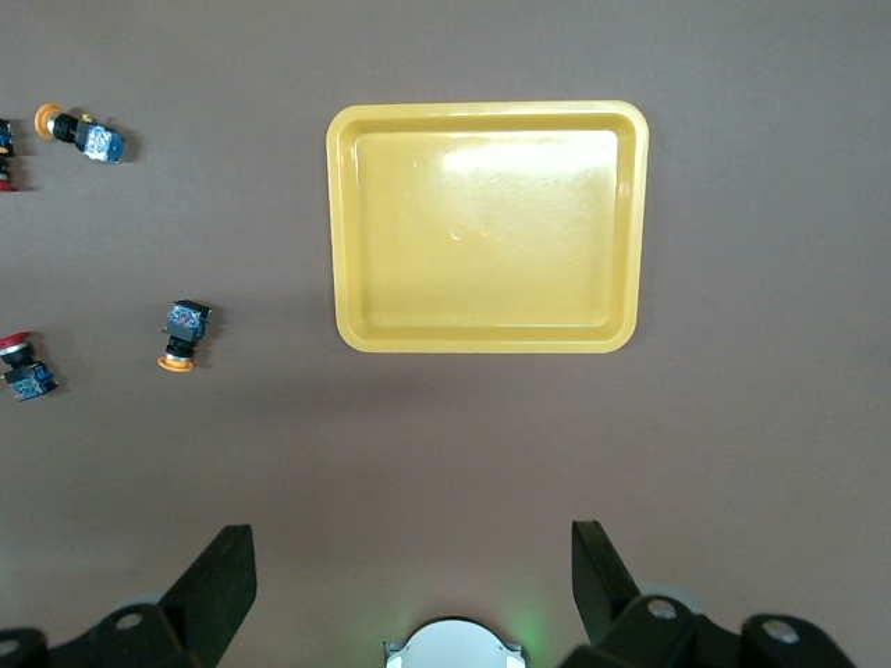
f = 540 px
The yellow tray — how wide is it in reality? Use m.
0.328
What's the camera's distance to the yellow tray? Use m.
0.597
